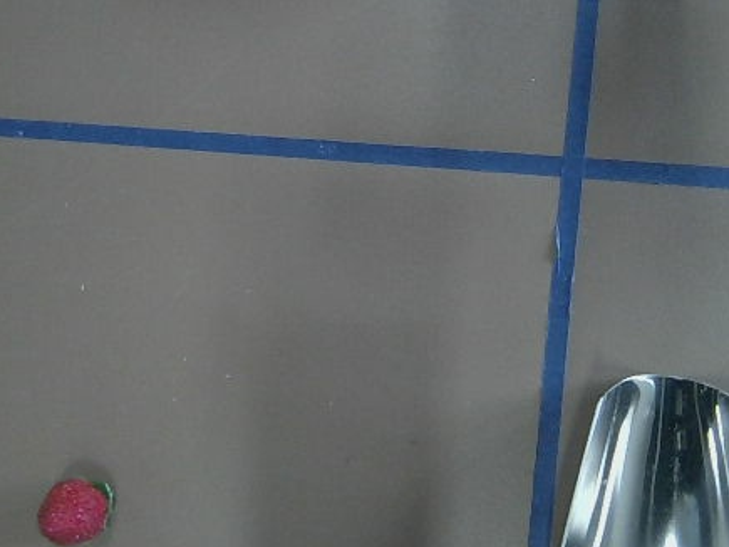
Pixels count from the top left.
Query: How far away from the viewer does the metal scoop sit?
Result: About 33.5 cm.
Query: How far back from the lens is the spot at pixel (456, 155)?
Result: About 37.7 cm.
